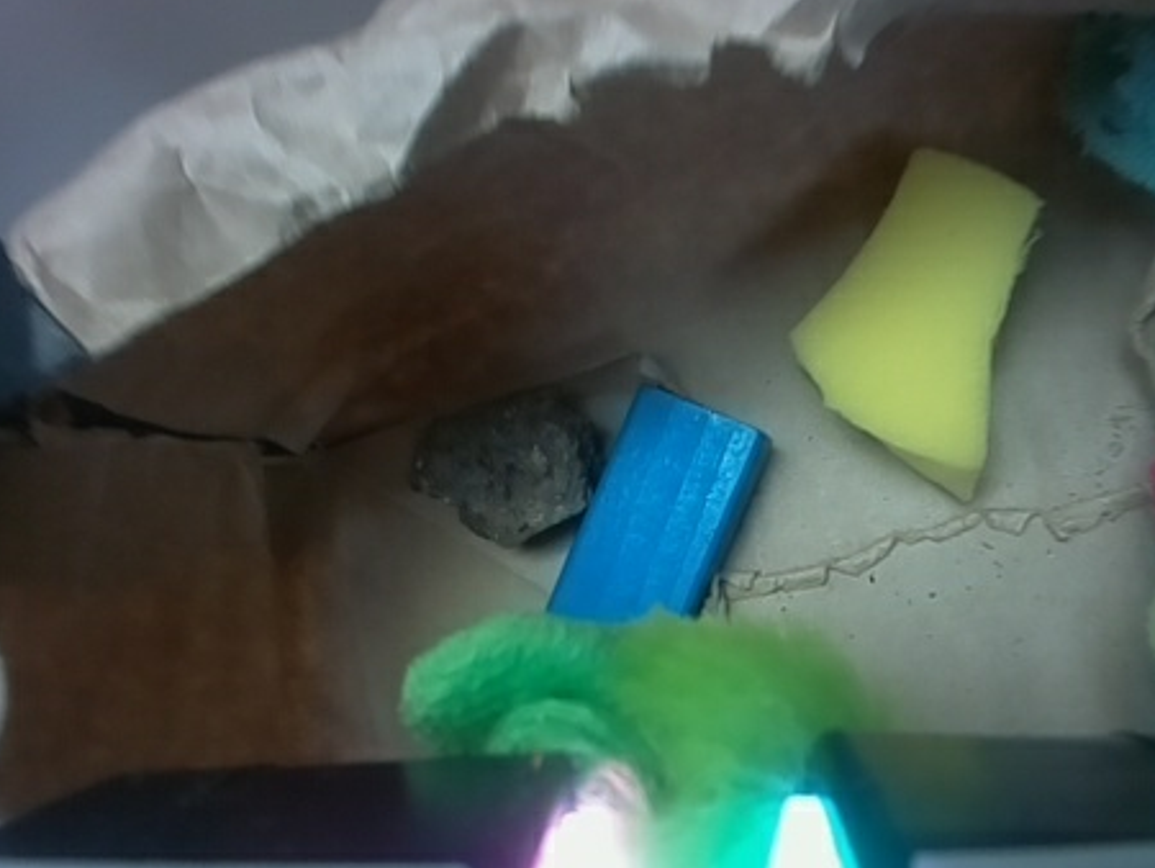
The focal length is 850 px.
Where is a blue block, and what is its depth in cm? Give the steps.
Location: (684, 471)
Edge pixels: (595, 496), (725, 551)
Size in the image = √((725 − 595)² + (551 − 496)²) = 141 px
True size ≈ 2.9 cm
Depth = focal length × true size / size in the image = 850 × 2.9 / 141 = 17.5 cm
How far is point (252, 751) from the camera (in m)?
0.18
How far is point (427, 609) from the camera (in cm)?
19.9
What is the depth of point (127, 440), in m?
0.14
